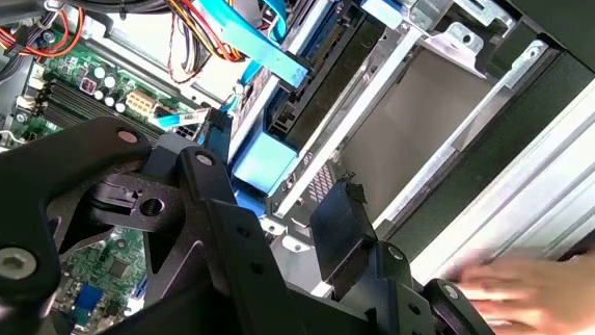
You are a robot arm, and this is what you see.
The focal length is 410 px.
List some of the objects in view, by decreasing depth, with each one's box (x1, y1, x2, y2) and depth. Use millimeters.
green circuit board: [63, 228, 146, 308], 413 mm
green circuit board: [10, 114, 59, 141], 343 mm
green circuit board: [44, 43, 191, 112], 317 mm
blue drive bracket: [235, 189, 265, 217], 205 mm
blue drive bracket: [233, 130, 297, 195], 199 mm

